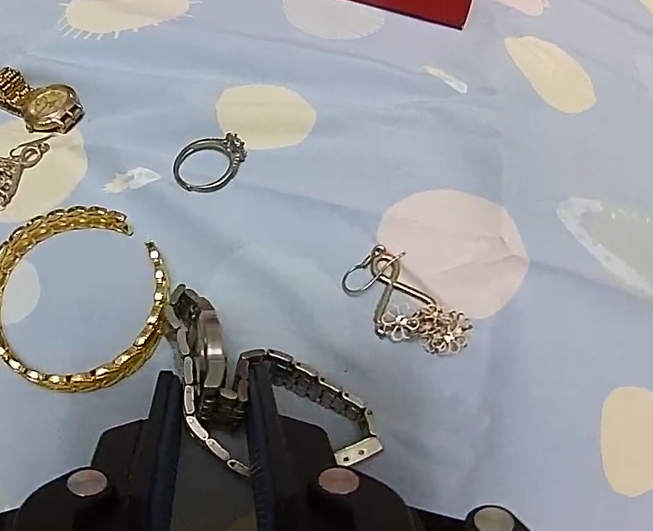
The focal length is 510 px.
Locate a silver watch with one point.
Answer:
(203, 369)

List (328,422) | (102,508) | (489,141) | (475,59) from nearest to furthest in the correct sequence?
(102,508) → (328,422) → (489,141) → (475,59)

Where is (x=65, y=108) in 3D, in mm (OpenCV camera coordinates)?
(-96, -60, 167)

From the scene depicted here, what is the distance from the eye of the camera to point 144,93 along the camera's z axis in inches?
6.86

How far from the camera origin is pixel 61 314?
13.1cm

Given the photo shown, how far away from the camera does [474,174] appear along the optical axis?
0.551 feet

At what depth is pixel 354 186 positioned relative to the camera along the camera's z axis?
16.1 cm

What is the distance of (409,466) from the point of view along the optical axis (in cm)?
12.1

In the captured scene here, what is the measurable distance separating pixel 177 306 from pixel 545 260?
4.45 inches

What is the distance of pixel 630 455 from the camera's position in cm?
12.6

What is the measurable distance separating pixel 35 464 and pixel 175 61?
15.4 cm

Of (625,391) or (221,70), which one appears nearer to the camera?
(625,391)

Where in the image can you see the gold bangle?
[78, 311]

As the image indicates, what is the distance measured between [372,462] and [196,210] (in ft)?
0.290

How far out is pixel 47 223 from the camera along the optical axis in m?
0.144

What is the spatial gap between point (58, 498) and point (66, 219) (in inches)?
4.06

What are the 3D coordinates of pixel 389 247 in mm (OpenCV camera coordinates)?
(19, -5, 151)

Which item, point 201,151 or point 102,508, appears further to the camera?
point 201,151

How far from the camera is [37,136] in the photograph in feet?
0.529
